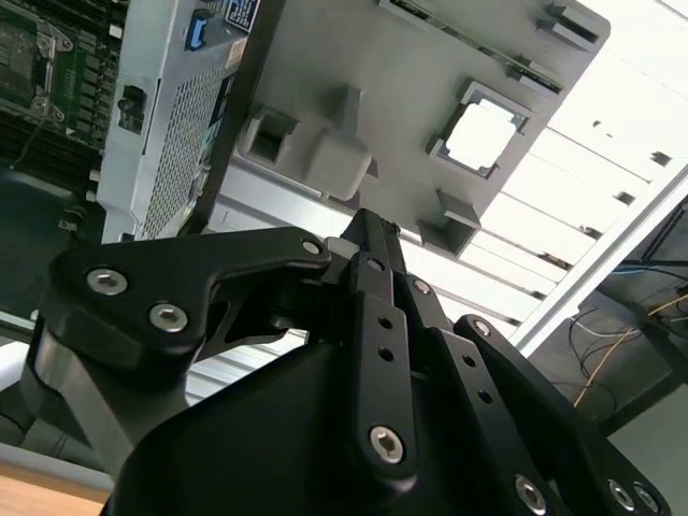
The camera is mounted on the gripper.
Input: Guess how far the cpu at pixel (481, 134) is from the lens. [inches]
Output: 12.8
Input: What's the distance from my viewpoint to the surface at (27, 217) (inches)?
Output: 12.8
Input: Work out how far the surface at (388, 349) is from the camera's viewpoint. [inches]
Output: 3.3
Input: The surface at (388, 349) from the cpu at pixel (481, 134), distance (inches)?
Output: 11.1
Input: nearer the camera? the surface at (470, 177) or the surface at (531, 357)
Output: surface at (470, 177)
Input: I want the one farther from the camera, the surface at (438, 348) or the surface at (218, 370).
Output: surface at (218, 370)
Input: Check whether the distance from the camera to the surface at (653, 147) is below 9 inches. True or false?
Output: False.
